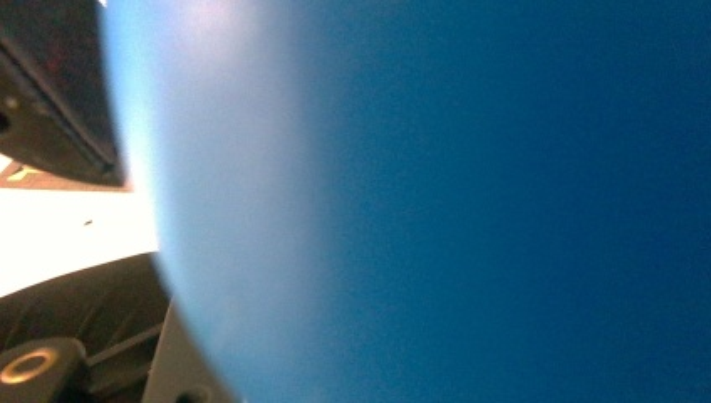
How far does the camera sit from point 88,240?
1.216 metres

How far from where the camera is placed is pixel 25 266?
1.149 m

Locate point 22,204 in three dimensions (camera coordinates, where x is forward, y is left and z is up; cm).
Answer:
(134.3, 123.3, -1.1)

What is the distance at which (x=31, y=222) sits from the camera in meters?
1.279

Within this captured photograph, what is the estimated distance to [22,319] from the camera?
1.088 feet

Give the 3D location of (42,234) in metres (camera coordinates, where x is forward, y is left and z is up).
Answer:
(1.241, 1.072, -0.114)

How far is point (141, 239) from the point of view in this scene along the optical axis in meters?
1.210

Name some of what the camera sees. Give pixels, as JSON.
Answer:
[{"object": "blue bottle", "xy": [461, 202]}]

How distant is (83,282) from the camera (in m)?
0.384

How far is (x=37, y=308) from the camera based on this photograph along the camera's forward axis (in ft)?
1.143

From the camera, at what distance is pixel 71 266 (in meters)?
1.144
